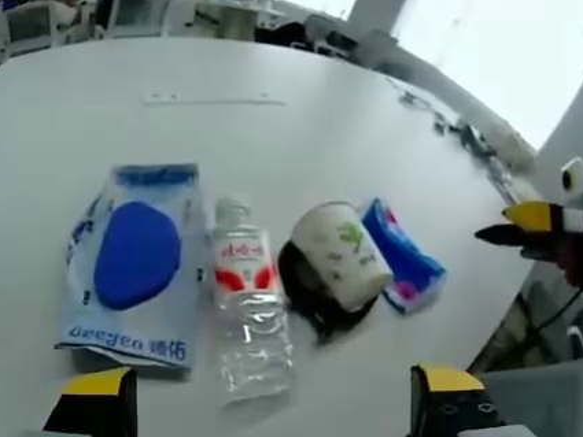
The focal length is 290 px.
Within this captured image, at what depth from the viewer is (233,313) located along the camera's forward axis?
0.623 feet

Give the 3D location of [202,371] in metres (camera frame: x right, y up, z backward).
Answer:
(-0.065, -0.114, -0.188)

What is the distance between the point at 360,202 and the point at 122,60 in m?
0.651

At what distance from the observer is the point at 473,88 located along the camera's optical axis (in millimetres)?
1893

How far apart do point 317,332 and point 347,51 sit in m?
2.591

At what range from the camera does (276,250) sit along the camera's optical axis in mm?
298

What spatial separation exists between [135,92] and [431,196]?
1.956 ft

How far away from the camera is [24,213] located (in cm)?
21.4

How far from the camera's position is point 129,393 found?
80 mm

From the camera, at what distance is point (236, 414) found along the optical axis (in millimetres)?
173

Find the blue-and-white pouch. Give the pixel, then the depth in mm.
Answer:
[135, 266], 216 mm

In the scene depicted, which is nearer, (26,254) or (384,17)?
(26,254)

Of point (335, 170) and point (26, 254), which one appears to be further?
point (335, 170)

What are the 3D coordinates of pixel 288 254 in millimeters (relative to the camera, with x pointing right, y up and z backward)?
(-3, -35, -289)

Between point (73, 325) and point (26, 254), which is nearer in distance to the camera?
point (73, 325)

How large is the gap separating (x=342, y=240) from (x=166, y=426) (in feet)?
0.651

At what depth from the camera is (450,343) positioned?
288 mm

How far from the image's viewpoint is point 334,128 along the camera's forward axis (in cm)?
57.5
